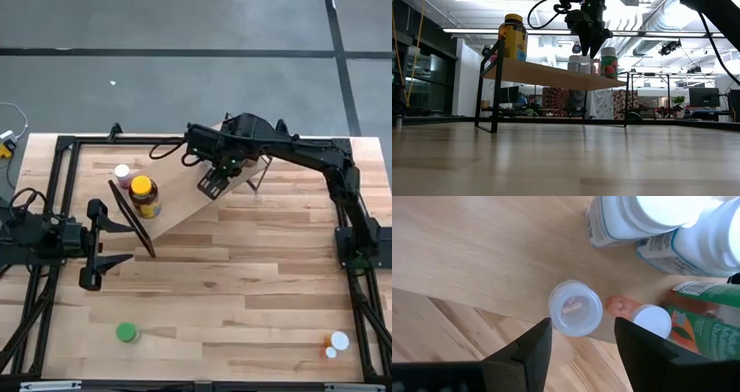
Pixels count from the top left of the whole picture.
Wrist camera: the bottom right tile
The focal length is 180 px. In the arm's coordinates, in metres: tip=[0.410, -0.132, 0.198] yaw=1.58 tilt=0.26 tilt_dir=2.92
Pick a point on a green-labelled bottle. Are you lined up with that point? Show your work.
Green-labelled bottle: at (705, 314)
Going straight down, the gripper lands at: (584, 320)
Gap right in the image ≈ 0.087 m
Gap up in the image ≈ 0.004 m
Image right, in the arm's axes = (cos(yaw), sin(yaw)) = (cos(1.58), sin(1.58)) = (-0.009, 1.000)
Image up, in the arm's axes = (-sin(yaw), cos(yaw)) = (-1.000, -0.009)
Move = gap right × image right + gap up × image up = 0.087 × (-0.009, 1.000) + 0.004 × (-1.000, -0.009) = (-0.005, 0.087) m
New position = tip + move = (0.410, -0.132) + (-0.005, 0.087) = (0.405, -0.045) m
Length of the move = √((-0.005)² + 0.087²) = 0.087 m
Lined up (within 0.02 m)? 0.087 ≥ 0.02, so no
